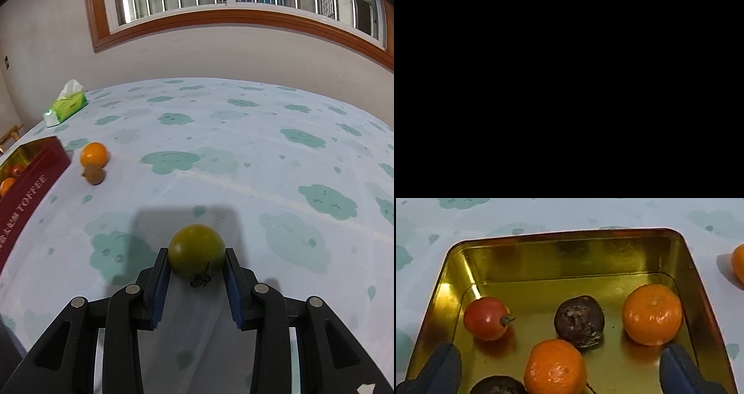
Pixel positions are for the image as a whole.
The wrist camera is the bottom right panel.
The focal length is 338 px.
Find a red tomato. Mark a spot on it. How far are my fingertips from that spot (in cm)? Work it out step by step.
Where the fingertips would meet: at (559, 346), depth ≈ 13.1 cm
Red tomato: at (488, 319), depth ≈ 22.5 cm
Ahead = object depth − fingertip depth = 22.5 − 13.1 = 9.4 cm
Right of the fingertips ≈ -4.9 cm
Down from the fingertips ≈ 0.7 cm
Straight-line distance = √(ahead² + right² + down²) = √(9.4² + (-4.9)² + 0.7²) = 10.6 cm
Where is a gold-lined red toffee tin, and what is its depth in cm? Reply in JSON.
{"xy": [568, 247], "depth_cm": 24.9}
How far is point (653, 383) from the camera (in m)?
0.203
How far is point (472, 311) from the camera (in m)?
0.228
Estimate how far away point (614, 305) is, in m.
0.252
